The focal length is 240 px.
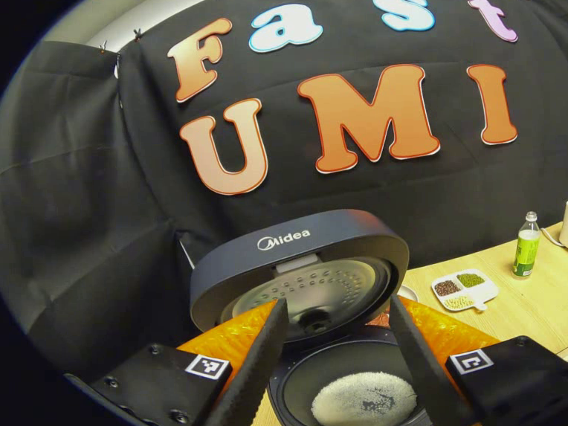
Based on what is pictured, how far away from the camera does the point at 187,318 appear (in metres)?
0.900

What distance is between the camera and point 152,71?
72.1 cm

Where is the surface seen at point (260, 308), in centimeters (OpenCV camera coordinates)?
(-1.7, 6.7, 13.8)

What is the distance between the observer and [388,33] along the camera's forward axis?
0.437m

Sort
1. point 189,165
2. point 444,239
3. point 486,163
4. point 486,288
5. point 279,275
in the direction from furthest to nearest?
point 189,165, point 444,239, point 486,163, point 486,288, point 279,275

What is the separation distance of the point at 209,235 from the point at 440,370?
3.119 ft

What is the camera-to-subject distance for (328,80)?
537 mm

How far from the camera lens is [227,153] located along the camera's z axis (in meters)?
0.735

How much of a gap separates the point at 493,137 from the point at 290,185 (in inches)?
25.48

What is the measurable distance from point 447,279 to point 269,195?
59.1 centimetres

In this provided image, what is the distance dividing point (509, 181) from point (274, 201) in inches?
30.23

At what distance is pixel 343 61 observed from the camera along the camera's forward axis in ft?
1.686

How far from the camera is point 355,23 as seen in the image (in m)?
0.458

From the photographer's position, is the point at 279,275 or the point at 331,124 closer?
the point at 279,275

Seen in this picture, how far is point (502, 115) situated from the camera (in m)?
0.425

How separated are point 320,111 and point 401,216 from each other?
1.316ft

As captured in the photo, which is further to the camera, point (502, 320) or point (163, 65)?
point (163, 65)

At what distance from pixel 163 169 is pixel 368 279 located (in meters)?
0.874

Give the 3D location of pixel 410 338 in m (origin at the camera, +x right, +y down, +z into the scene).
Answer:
(0.056, 0.071, 0.087)

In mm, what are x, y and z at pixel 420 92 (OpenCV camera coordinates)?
(345, -366, 477)

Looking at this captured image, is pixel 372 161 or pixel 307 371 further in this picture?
pixel 372 161

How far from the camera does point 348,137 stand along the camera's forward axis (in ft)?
1.898

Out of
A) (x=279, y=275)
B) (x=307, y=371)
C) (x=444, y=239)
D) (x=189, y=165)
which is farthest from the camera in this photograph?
(x=189, y=165)
